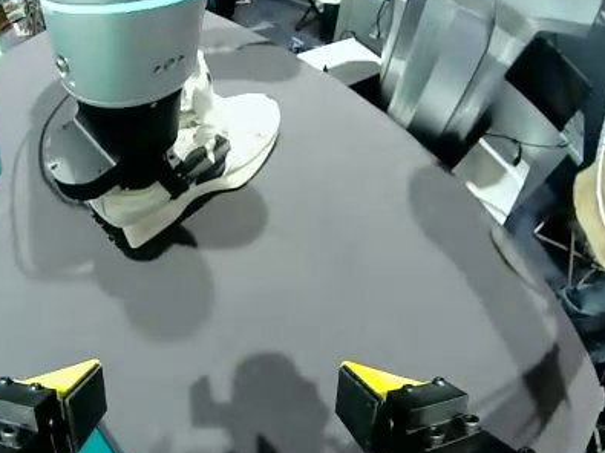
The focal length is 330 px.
The distance between the lens and the surface at (244,0) is 2468 millimeters.
From the viewpoint of this photo, the surface at (97,193) is 214 millimeters away.
In terms of distance to the camera, between the surface at (20,326) and the surface at (17,221) the larger belongs to the surface at (17,221).
The 3D distance between the surface at (95,83) and the surface at (189,63) comes to 58 millimeters.
From the viewpoint of this photo, the surface at (95,83) is 142 millimeters away.
For the surface at (239,94) versus the surface at (189,63), the deeper object is the surface at (239,94).
